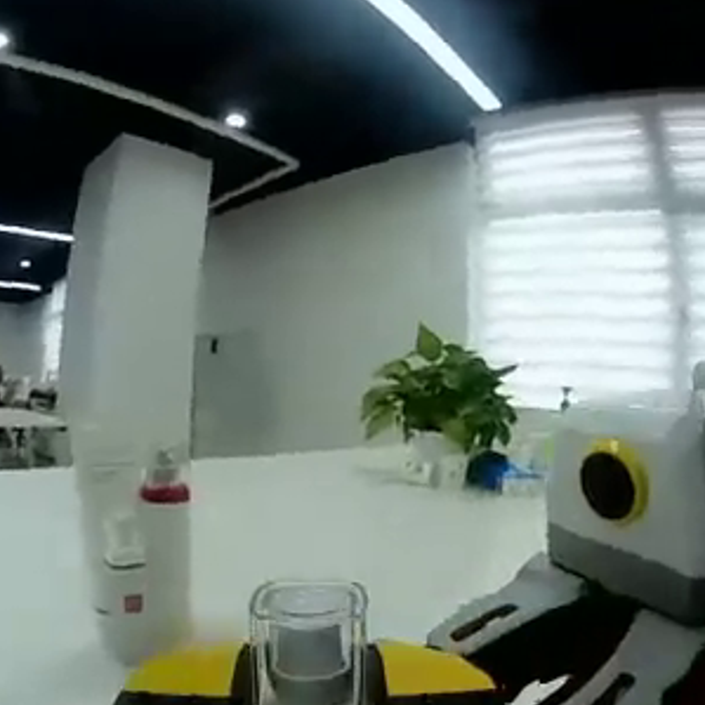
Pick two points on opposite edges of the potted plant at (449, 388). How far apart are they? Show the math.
Actual span: about 28.7 cm
Endpoints: (417, 458), (468, 349)
Apparent span = sqrt((468 - 417)^2 + (458 - 349)^2) = 120 px
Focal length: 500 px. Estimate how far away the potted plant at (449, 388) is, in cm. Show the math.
Depth = focal length * actual span / apparent span = 500 * 28.7 / 120 = 119.6 cm
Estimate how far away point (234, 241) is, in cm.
365.3
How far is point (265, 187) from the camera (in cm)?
340.0
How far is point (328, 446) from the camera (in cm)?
303.7
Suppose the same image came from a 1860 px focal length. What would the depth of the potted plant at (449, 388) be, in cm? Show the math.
Depth = focal length * actual span / apparent span = 1860 * 28.7 / 120 = 444.9 cm
